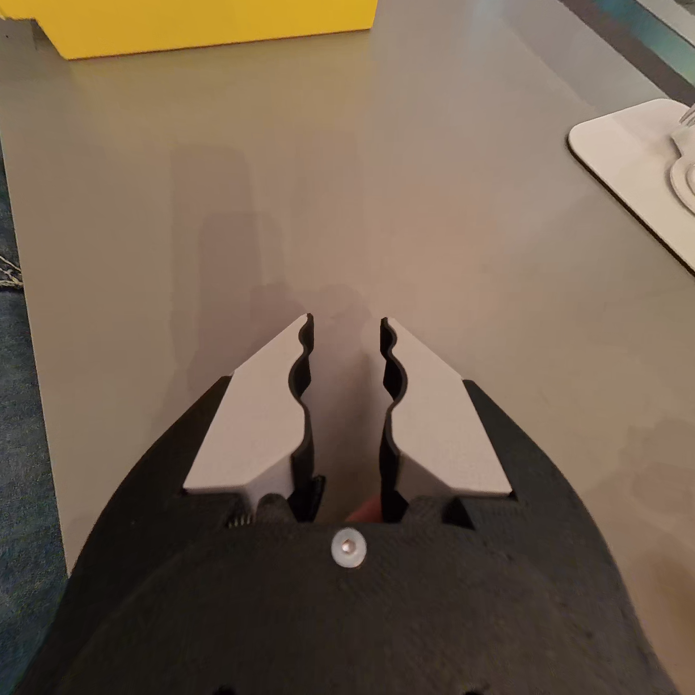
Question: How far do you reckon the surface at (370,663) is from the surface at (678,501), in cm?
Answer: 21.6 cm.

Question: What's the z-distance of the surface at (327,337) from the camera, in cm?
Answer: 17.0 cm.

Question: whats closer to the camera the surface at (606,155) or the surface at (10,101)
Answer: The surface at (10,101).

